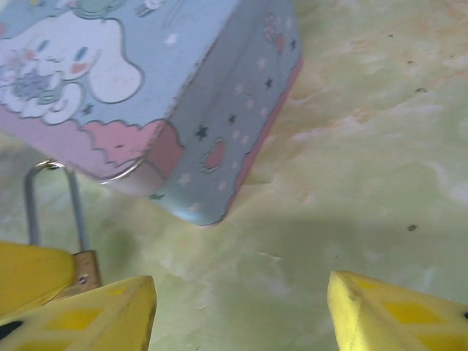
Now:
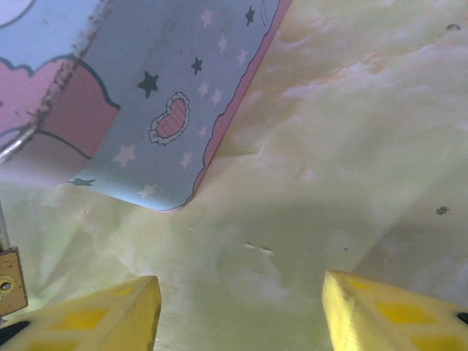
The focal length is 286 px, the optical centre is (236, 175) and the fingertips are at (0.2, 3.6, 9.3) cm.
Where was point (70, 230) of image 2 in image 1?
[126, 239]
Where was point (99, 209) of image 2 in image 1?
[148, 224]
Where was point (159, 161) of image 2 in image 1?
[204, 185]
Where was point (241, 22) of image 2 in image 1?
[263, 88]
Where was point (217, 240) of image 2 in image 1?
[238, 249]
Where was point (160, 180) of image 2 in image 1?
[204, 199]
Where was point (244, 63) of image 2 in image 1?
[265, 116]
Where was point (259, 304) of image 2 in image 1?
[268, 299]
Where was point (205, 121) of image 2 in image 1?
[236, 158]
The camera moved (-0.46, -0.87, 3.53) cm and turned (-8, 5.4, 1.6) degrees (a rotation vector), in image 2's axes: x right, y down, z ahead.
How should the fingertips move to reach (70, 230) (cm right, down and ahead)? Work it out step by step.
In image 1: (126, 239)
Lens distortion: small
Corrected for the turn = (126, 239) rotated by (8, -5.4, -1.6) degrees = (98, 203)
Disparity in x = 98 - 70 = 28 px
Pixels from centre = 98 - 236 = -138 px
Depth = (focal length * move right - pixels from centre * move ahead) / disparity = (286 * (-0.46) - (-138) * 3.53) / 28 = (-131.56 - (-487.14)) / 28 = 355.58 / 28 = 12.7 cm
Right of the camera = (x - centre x) * depth / focal length = (70 - 236) * 12.7 / 286 = -7.4 cm
Down from the camera = (y - centre y) * depth / focal length = (230 - 175) * 12.7 / 286 = 2.4 cm
Offset = (right, down, depth) - fingertips = (-7.4, 2.4, 12.7) - (0.2, 3.6, 9.3) = (-7.6, -1.2, 3.4) cm
Between the fingers? no
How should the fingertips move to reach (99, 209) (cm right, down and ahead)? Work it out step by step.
In image 1: (148, 224)
Lens distortion: small
Corrected for the turn = (148, 224) rotated by (8, -5.4, -1.6) degrees = (120, 187)
Disparity in y = 187 - 209 = -22 px
Pixels from centre = 187 - 175 = 12 px
Depth = (focal length * move down - pixels from centre * move ahead) / disparity = (286 * (-0.87) - 12 * 3.53) / (-22) = (-248.82 - 42.36) / (-22) = -291.18 / (-22) = 13.2 cm
Right of the camera = (x - centre x) * depth / focal length = (99 - 236) * 13.2 / 286 = -6.3 cm
Down from the camera = (y - centre y) * depth / focal length = (209 - 175) * 13.2 / 286 = 1.6 cm
Offset = (right, down, depth) - fingertips = (-6.3, 1.6, 13.2) - (0.2, 3.6, 9.3) = (-6.5, -2.0, 3.9) cm
Between the fingers? no
